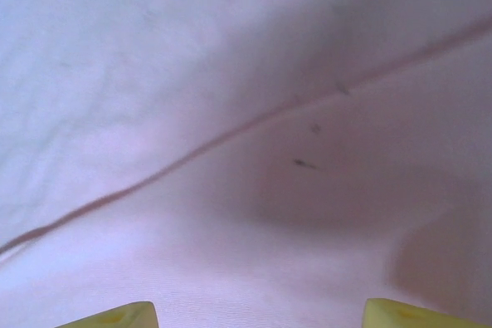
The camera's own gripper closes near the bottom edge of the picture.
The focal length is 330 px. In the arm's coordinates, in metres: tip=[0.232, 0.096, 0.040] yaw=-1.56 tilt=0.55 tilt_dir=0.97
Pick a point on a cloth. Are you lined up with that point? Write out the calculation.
Cloth: at (252, 163)
Spot straight below the gripper: (295, 277)
Offset right in the image ≈ -0.017 m
Offset up in the image ≈ 0.042 m
Image right, in the arm's axes = (cos(yaw), sin(yaw)) = (cos(-1.56), sin(-1.56)) = (0.011, -1.000)
Image up, in the arm's axes = (-sin(yaw), cos(yaw)) = (1.000, 0.011)
Move = offset right × image right + offset up × image up = -0.017 × (0.011, -1.000) + 0.042 × (1.000, 0.011) = (0.042, 0.017) m
New position = tip + move = (0.232, 0.096) + (0.042, 0.017) = (0.274, 0.113) m
Length of the move = √(0.042² + 0.017²) = 0.045 m
Lined up (within 0.02 m)? 0.045 ≥ 0.02, so no
